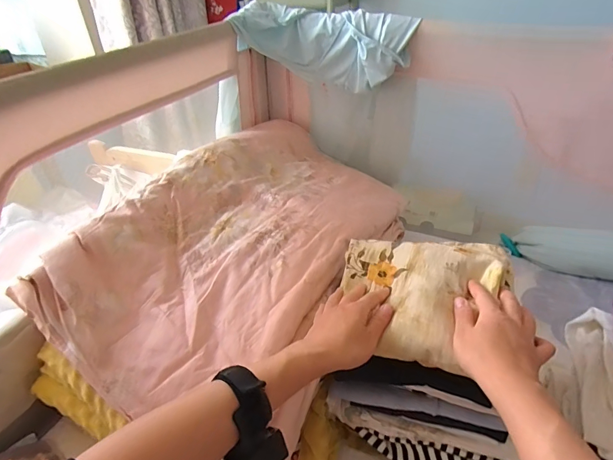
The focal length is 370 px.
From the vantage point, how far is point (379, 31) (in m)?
0.790

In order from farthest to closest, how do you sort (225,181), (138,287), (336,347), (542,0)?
(542,0)
(225,181)
(138,287)
(336,347)

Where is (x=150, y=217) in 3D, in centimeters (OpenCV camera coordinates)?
(-27.2, -2.2, 64.0)

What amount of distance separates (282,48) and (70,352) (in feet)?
2.387

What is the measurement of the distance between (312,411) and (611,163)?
0.776 metres

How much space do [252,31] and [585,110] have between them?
696 mm

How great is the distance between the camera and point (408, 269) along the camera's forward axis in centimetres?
49.0

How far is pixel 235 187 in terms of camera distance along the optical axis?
2.448 feet

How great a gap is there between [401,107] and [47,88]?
69.6 cm

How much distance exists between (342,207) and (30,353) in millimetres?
579

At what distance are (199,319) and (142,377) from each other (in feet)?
0.334

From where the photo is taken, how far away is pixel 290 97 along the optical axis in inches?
38.55

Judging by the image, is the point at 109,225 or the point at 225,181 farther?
the point at 225,181

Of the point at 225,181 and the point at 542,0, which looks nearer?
the point at 225,181

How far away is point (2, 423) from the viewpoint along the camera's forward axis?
553mm

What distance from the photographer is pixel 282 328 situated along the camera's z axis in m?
0.507

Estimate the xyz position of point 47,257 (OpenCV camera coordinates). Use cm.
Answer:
(-38.0, 4.1, 53.3)

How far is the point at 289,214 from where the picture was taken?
690 mm

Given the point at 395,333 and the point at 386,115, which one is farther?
the point at 386,115

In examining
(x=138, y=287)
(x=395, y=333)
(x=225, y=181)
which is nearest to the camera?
(x=395, y=333)

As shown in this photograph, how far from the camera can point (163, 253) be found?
0.612m

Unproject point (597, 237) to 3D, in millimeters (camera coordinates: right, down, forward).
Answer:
(642, 18, 842)

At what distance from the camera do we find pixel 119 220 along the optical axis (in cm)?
61.1
